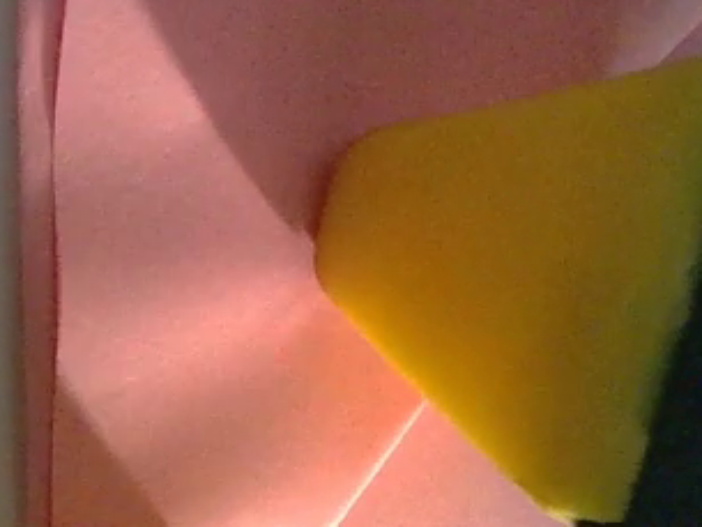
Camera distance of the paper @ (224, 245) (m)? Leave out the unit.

0.09

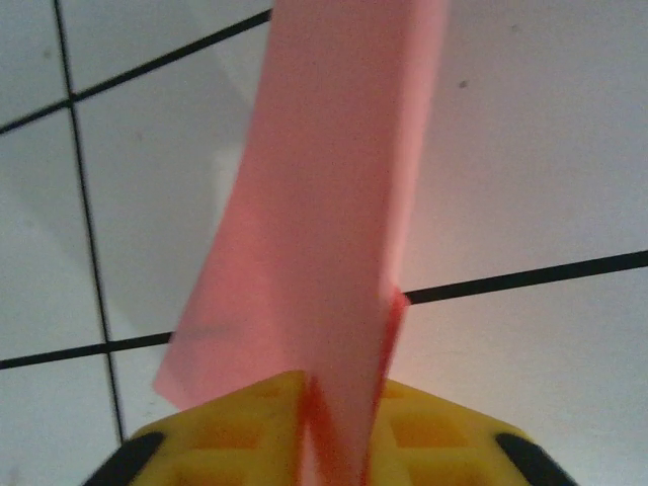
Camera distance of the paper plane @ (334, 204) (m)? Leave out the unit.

0.12

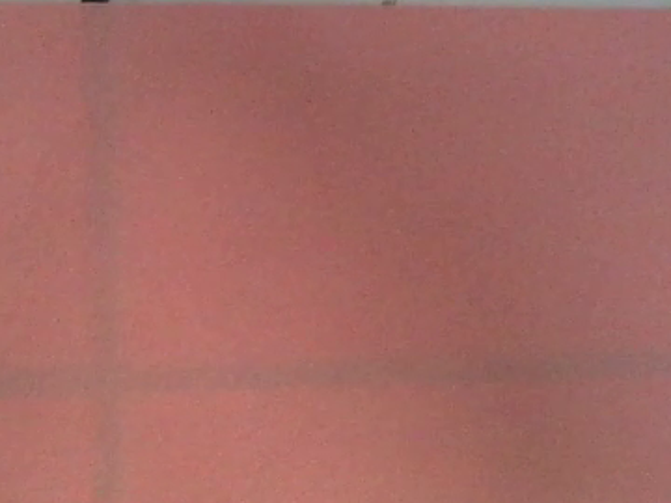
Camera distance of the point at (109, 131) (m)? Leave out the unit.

0.11

